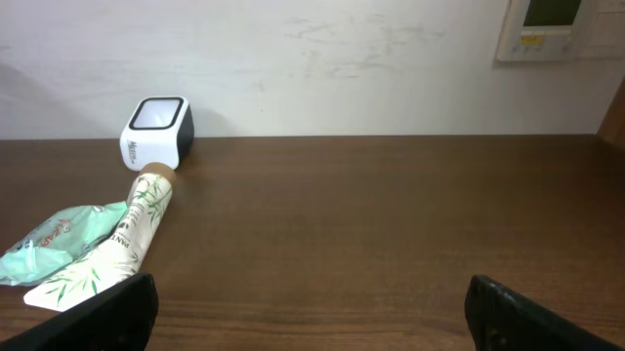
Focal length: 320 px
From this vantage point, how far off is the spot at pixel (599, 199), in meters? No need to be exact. About 0.43 m.
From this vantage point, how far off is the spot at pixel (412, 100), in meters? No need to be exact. About 0.60 m.
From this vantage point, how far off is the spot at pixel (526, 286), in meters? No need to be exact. About 0.30 m.
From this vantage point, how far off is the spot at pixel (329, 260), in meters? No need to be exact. About 0.34 m.
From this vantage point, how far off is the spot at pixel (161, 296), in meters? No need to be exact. About 0.30 m.
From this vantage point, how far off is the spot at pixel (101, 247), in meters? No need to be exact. About 0.30 m.
